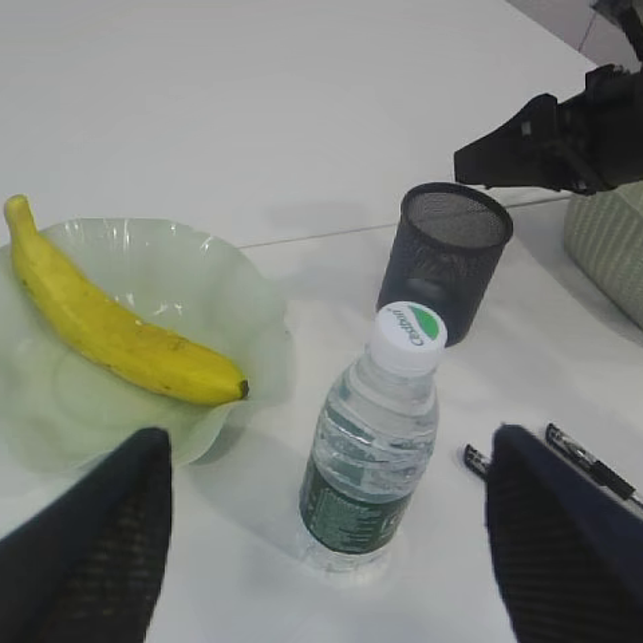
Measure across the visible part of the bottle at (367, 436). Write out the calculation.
Physical span ≈ 5.6 cm
Endpoints: (318, 424), (431, 452)
Span in pixels = √((431 − 318)² + (452 − 424)²) = 116 px
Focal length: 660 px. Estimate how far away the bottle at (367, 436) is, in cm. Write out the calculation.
Depth = focal length × physical span ÷ span in pixels = 660 × 5.6 ÷ 116 = 31.9 cm
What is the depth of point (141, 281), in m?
0.497
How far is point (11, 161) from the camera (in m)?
0.620
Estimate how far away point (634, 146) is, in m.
0.390
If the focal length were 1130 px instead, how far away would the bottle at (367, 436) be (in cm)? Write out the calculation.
Depth = focal length × physical span ÷ span in pixels = 1130 × 5.6 ÷ 116 = 54.6 cm
